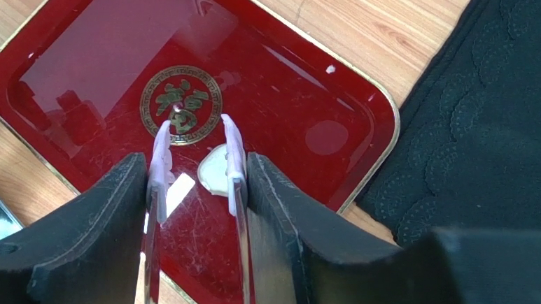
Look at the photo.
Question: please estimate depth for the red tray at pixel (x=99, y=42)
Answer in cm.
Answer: The depth is 29.9cm.

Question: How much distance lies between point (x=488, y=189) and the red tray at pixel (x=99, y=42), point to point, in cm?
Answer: Best guess: 26.1cm.

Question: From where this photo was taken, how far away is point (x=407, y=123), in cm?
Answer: 28.9cm or so.

